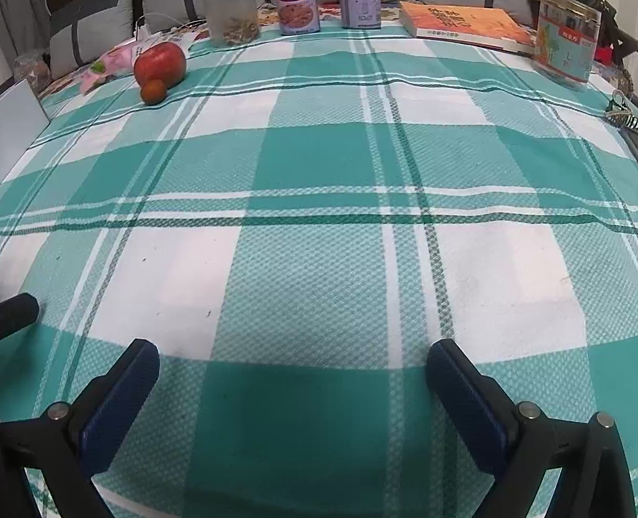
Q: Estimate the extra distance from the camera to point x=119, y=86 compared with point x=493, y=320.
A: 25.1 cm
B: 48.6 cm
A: A
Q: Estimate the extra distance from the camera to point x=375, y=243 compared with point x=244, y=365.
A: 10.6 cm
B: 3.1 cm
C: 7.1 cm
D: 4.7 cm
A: B
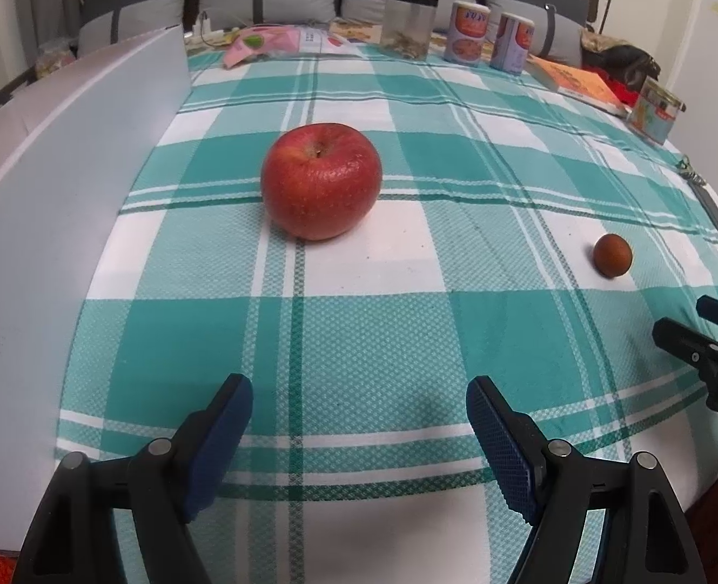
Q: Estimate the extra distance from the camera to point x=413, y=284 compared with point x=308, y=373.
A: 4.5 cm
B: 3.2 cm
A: B
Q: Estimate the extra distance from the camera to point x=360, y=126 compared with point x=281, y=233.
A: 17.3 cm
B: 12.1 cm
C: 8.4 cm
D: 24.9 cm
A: C
